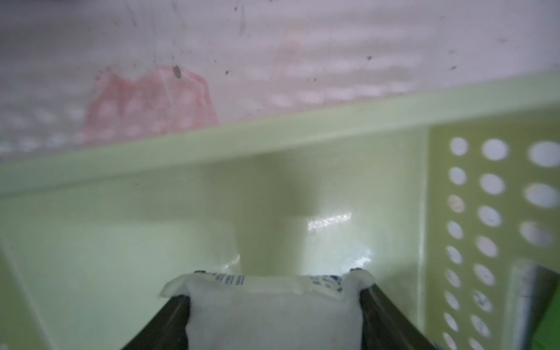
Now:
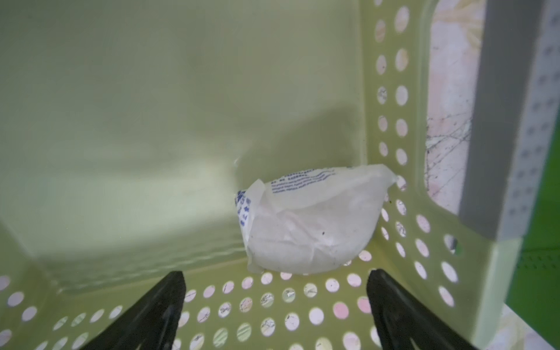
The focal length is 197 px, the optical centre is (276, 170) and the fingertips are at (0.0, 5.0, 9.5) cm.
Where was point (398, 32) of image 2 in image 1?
[482, 252]
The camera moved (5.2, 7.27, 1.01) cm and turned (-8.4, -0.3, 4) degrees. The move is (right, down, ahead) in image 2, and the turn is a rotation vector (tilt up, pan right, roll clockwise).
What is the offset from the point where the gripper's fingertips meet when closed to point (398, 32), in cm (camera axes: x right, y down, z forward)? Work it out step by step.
Same point in image 1: (482, 252)
Lens distortion: small
Without the rotation = (482, 252) rotated by (8.4, 0.3, -4) degrees = (479, 206)
Parallax in y = 206 − 32 = 174 px
Pixels from centre = 206 − 170 = 36 px
Depth = (focal length × move down − pixels from centre × move ahead) / parallax = (197 × 7.27 − 36 × 1.01) / 174 = (1432.19 − 36.36) / 174 = 1395.83 / 174 = 8.0 cm
Right of the camera ≈ 5.0 cm
Down from the camera ≈ -5.3 cm
From the fingertips = (right, down, depth) − fingertips = (5.0, -5.3, 8.0) − (0.0, 5.0, 9.5) = (5.0, -10.3, -1.5) cm
Would the fingertips close on that exact spot? no
